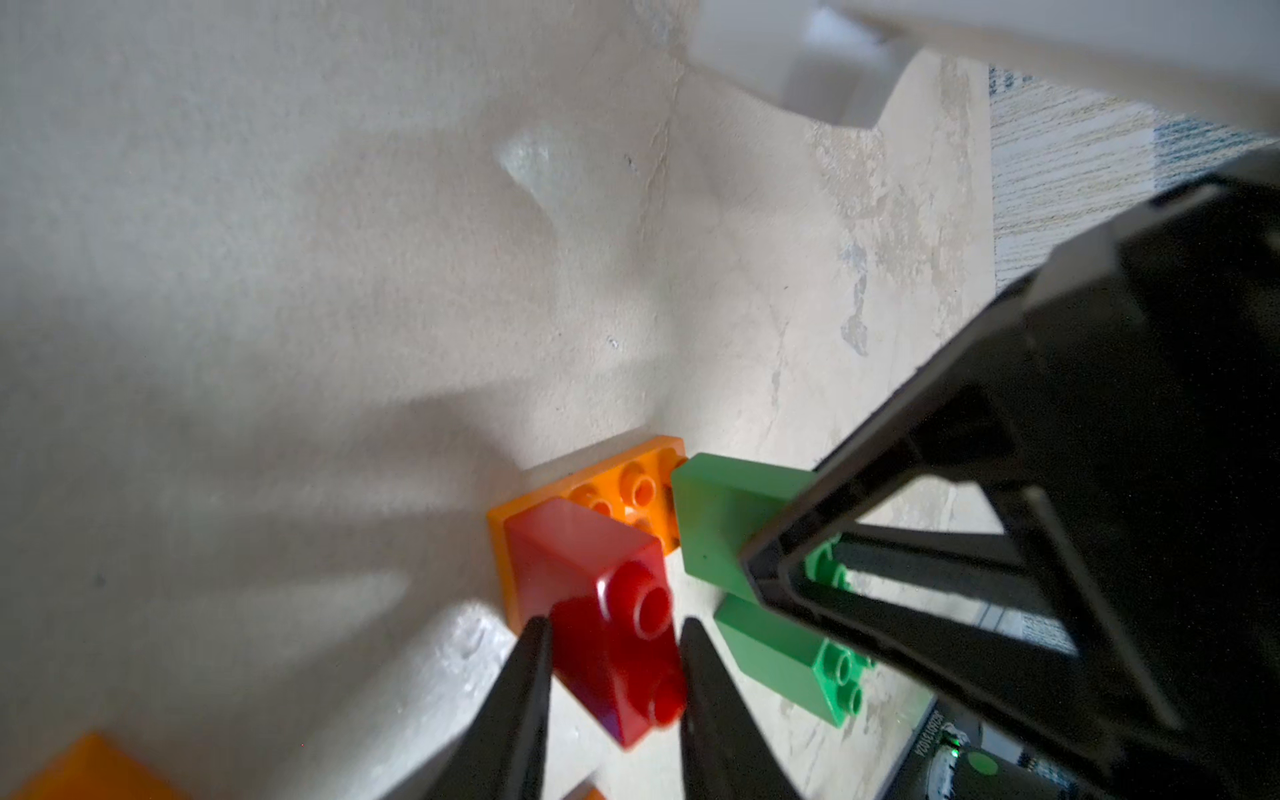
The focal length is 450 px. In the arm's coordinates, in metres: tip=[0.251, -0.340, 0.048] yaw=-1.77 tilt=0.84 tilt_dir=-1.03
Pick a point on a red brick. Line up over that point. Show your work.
Red brick: pixel (589, 555)
Going straight down, the gripper lands at: (619, 641)
Error right in the image ≈ -0.012 m
Error up in the image ≈ 0.020 m
Image right, in the arm's axes = (cos(yaw), sin(yaw)) = (cos(-1.77), sin(-1.77)) = (-0.198, -0.980)
Image up, in the arm's axes = (-sin(yaw), cos(yaw)) = (0.980, -0.198)
Move = error right × image right + error up × image up = -0.012 × (-0.198, -0.980) + 0.020 × (0.980, -0.198) = (0.022, 0.008) m
Target = tip + move = (0.251, -0.340) + (0.022, 0.008) = (0.273, -0.332) m
Distance to move = √(0.022² + 0.008²) = 0.023 m
Already lined up (within 0.02 m)? 0.023 ≥ 0.02, so no
